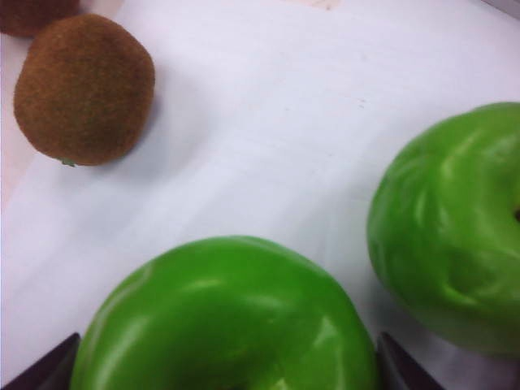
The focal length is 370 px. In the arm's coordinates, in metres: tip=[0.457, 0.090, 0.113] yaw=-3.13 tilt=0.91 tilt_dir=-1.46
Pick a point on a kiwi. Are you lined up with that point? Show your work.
Kiwi: pixel (84, 91)
Where the gripper would land, going straight down: (230, 337)
Gap right in the picture ≈ -0.074 m
Gap up in the picture ≈ 0.095 m
Picture right, in the arm's axes = (cos(yaw), sin(yaw)) = (cos(-3.13), sin(-3.13)) = (-1.000, -0.012)
Picture up, in the arm's axes = (-sin(yaw), cos(yaw)) = (0.012, -1.000)
Move = gap right × picture right + gap up × picture up = -0.074 × (-1.000, -0.012) + 0.095 × (0.012, -1.000) = (0.075, -0.094) m
Target = tip + move = (0.457, 0.090) + (0.075, -0.094) = (0.532, -0.004) m
Length of the move = √(0.075² + (-0.094)²) = 0.120 m
Lined up (within 0.02 m)? 0.120 ≥ 0.02, so no
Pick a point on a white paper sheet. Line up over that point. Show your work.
White paper sheet: pixel (288, 103)
Where the gripper would land, going straight down: (230, 337)
Gap right in the picture ≈ 0.009 m
Gap up in the picture ≈ 0.114 m
Picture right, in the arm's axes = (cos(yaw), sin(yaw)) = (cos(-3.13), sin(-3.13)) = (-1.000, -0.012)
Picture up, in the arm's axes = (-sin(yaw), cos(yaw)) = (0.012, -1.000)
Move = gap right × picture right + gap up × picture up = 0.009 × (-1.000, -0.012) + 0.114 × (0.012, -1.000) = (-0.008, -0.114) m
Target = tip + move = (0.457, 0.090) + (-0.008, -0.114) = (0.449, -0.024) m
Length of the move = √((-0.008)² + (-0.114)²) = 0.114 m
Lined up before moving (within 0.02 m)? 0.114 ≥ 0.02, so no
